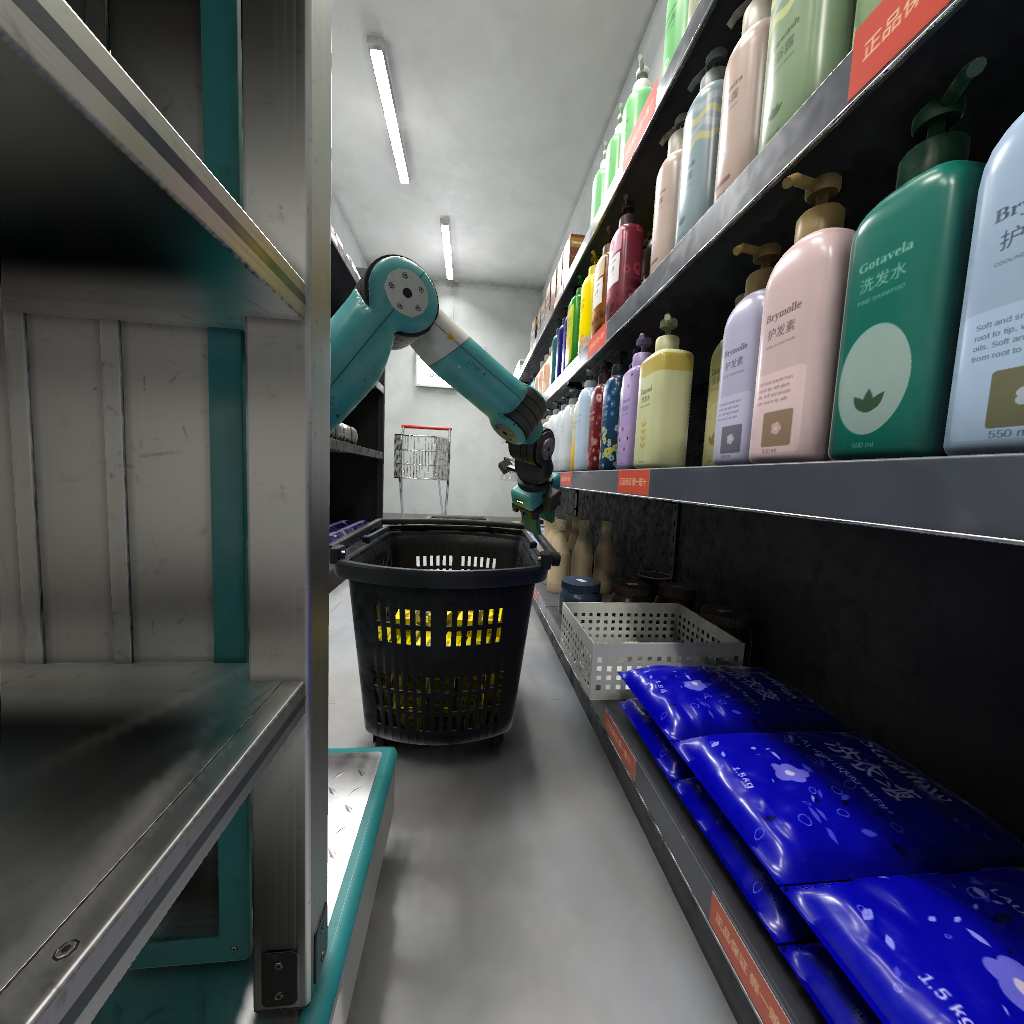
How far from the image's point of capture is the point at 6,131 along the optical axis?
113 mm

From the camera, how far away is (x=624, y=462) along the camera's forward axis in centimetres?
67.8

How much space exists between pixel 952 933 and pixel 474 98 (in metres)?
3.23

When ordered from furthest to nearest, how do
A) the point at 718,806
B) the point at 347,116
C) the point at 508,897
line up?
the point at 347,116
the point at 508,897
the point at 718,806

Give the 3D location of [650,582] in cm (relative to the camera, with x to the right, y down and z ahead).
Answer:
(41.6, 21.2, 118.5)

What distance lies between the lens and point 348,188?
2.90 metres

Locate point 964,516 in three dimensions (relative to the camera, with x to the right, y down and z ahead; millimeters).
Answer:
(239, 2, 208)

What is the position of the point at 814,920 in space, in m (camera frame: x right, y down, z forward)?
(0.229, 0.309, 0.299)

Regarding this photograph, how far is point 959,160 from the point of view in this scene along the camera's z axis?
24.4 centimetres

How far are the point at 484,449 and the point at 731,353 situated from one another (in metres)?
4.07

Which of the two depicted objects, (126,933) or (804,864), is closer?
(126,933)

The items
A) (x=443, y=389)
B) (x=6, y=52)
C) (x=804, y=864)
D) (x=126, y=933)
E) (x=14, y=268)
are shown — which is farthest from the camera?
(x=443, y=389)

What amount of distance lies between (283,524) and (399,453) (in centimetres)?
302.2

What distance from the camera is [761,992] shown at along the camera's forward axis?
13.07 inches

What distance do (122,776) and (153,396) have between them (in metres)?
0.23

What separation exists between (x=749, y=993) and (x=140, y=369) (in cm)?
69.6

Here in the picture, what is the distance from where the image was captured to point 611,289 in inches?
31.18

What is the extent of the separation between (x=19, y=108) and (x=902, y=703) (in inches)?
38.78

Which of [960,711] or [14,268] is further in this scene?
[960,711]

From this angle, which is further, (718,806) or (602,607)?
(602,607)

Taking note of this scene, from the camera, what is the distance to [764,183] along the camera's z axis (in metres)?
0.36

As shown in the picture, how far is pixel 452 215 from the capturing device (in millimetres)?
3153

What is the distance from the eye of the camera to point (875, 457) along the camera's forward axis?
276mm
